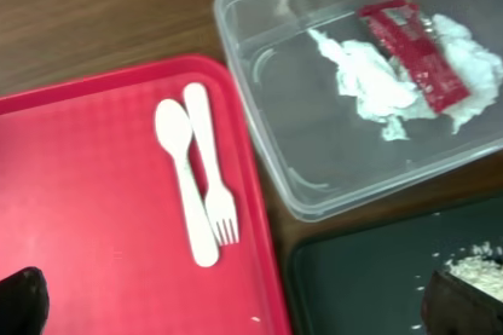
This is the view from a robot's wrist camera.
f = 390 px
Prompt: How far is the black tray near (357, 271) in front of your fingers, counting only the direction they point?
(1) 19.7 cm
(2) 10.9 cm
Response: (1) 19.7 cm

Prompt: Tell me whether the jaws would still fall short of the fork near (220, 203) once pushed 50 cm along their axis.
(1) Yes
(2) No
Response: (2) No

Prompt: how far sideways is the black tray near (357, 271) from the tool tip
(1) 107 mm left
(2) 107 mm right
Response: (2) 107 mm right

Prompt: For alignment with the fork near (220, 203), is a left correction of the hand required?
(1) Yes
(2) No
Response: (1) Yes

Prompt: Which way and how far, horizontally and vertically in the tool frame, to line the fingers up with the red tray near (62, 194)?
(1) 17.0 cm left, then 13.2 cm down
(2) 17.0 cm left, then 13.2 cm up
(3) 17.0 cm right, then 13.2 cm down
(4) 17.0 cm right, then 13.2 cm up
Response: (1) 17.0 cm left, then 13.2 cm down

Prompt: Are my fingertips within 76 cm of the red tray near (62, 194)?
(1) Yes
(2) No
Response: (1) Yes

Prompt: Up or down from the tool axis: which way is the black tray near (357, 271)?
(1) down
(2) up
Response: (1) down

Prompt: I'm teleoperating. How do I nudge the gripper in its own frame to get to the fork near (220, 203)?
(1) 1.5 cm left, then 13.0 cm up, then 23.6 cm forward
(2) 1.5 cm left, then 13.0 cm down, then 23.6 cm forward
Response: (2) 1.5 cm left, then 13.0 cm down, then 23.6 cm forward

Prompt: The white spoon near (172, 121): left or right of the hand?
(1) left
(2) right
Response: (1) left

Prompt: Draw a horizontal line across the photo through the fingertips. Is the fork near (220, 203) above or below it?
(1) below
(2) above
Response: (2) above

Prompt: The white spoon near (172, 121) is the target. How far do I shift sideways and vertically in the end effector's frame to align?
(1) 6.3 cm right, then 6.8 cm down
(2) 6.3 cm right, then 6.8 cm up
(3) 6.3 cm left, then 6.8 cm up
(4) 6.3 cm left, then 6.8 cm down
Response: (4) 6.3 cm left, then 6.8 cm down

